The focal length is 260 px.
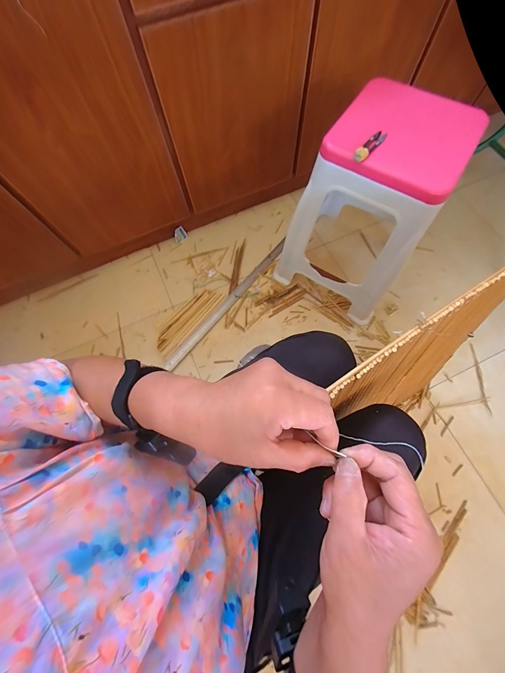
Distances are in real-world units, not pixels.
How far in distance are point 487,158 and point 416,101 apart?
2.461 feet

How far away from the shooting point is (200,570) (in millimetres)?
257

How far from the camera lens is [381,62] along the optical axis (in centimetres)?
71.2

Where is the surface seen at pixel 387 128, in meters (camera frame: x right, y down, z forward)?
(0.264, -0.406, 0.517)

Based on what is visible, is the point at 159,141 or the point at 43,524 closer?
the point at 43,524

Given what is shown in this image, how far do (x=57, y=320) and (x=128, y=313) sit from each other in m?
0.228

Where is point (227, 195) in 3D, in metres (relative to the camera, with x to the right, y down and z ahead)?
(-0.084, -0.472, 0.887)

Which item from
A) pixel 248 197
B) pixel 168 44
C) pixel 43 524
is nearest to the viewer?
pixel 43 524

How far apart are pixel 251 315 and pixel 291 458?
0.698m

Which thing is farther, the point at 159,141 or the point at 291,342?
the point at 159,141

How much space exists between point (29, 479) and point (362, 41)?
1.059m

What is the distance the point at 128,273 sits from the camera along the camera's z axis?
0.906 m

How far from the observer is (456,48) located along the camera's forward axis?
0.781m

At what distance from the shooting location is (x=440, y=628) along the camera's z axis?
0.611 meters

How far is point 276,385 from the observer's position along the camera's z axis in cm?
17.7

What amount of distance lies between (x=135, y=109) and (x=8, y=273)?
0.579 m

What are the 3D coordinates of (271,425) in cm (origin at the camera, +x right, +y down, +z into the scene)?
(1.2, 5.8, 17.1)

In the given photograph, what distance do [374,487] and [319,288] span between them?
2.472 ft

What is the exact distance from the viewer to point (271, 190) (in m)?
0.948

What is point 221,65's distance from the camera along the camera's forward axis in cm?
57.7

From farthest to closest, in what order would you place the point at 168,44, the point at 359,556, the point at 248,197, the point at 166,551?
the point at 248,197, the point at 168,44, the point at 166,551, the point at 359,556

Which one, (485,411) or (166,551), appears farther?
(485,411)

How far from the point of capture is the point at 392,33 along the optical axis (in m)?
0.663
